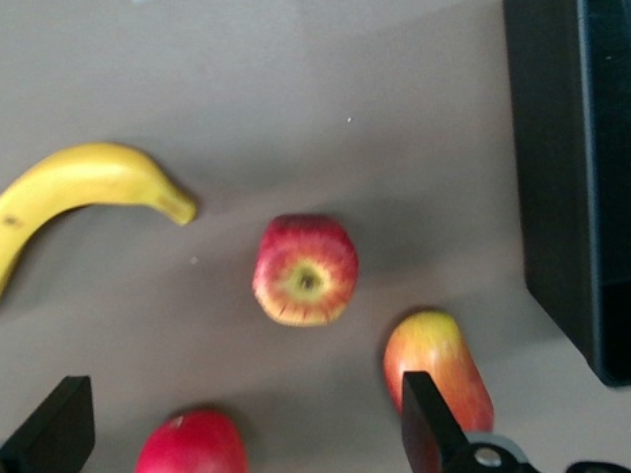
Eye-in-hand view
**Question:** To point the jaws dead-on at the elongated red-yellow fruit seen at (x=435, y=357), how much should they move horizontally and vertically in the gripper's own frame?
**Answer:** 0.110 meters right / 0.066 meters down.

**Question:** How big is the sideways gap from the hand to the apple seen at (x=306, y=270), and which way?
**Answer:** 0.023 meters right.

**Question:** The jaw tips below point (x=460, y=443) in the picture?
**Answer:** No.

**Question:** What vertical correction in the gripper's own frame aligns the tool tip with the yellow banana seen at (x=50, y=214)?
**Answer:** 0.031 meters up.

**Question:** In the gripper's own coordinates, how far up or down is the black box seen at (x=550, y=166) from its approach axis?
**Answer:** 0.061 meters up.

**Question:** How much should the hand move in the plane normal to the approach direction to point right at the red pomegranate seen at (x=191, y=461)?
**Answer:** 0.051 meters left / 0.134 meters down.

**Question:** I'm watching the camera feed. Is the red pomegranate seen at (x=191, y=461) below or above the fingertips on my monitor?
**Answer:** Below.

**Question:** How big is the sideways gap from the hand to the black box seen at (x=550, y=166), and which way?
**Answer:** 0.168 meters right.

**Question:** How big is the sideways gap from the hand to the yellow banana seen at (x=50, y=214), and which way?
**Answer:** 0.135 meters left.

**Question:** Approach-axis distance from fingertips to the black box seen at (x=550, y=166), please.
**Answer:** Approx. 0.150 meters.

